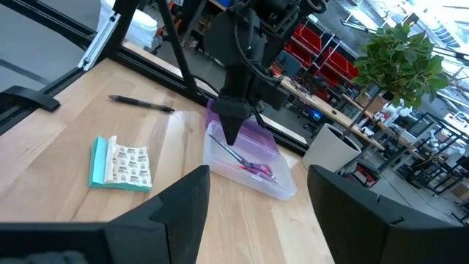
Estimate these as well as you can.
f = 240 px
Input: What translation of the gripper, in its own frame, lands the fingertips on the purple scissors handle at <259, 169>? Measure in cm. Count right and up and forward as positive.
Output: [+4.2, -20.6, +37.4]
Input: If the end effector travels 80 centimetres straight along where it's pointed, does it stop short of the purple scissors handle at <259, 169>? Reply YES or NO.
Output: NO
